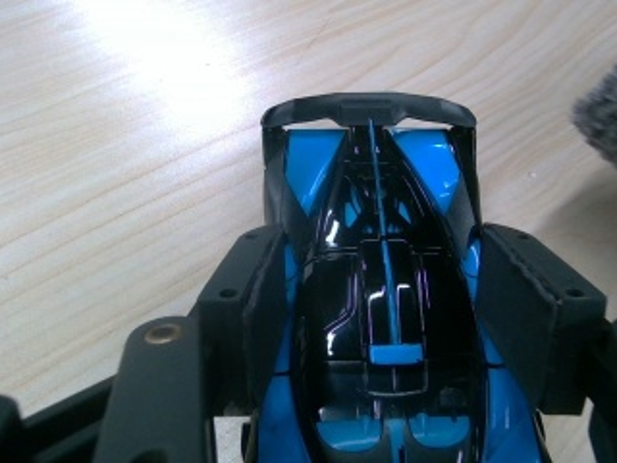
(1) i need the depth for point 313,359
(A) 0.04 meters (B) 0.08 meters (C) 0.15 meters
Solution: B
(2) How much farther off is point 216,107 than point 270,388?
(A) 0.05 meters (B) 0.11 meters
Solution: B
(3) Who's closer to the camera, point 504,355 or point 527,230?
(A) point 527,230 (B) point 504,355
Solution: B
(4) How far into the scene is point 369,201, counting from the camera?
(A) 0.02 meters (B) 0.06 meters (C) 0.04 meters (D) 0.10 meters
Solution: D
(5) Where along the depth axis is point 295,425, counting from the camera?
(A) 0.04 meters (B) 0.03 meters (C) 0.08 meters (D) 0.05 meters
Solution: C
